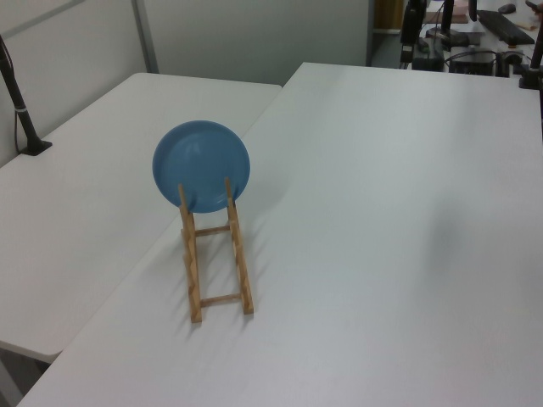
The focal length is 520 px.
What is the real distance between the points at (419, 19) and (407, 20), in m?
0.044
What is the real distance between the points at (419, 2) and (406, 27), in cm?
5.0
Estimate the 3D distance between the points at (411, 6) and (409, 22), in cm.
3.6
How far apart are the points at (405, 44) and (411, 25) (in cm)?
3.6
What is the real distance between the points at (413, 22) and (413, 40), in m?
0.031
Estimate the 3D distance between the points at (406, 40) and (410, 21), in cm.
3.4
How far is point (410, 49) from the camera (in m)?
0.964
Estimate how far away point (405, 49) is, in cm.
96.7
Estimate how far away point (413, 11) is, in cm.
91.4
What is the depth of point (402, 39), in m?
0.939
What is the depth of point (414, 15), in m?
0.913
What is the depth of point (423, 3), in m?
0.969
